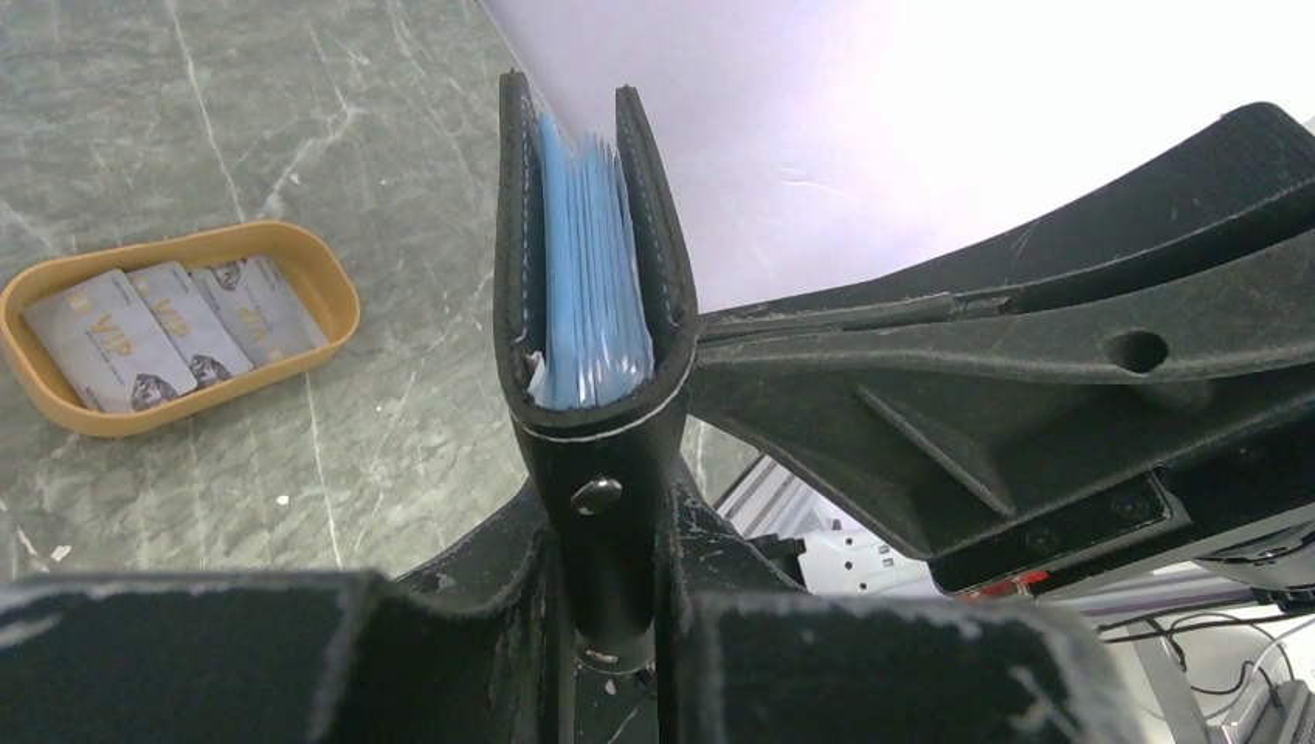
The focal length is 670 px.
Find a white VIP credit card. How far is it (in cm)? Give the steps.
Location: (93, 324)
Endpoints: (69, 288), (150, 406)
Apparent size = sqrt((150 - 69)^2 + (406 - 288)^2) = 143 px
True size: about 8.3 cm
Depth = focal length * true size / apparent size = 670 * 8.3 / 143 = 38.9 cm
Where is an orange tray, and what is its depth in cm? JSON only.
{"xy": [298, 251], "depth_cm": 49.3}
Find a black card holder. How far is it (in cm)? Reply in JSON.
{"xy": [600, 453], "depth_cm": 7.5}
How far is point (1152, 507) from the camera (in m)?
0.125
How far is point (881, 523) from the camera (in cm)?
14.5
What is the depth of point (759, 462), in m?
0.808
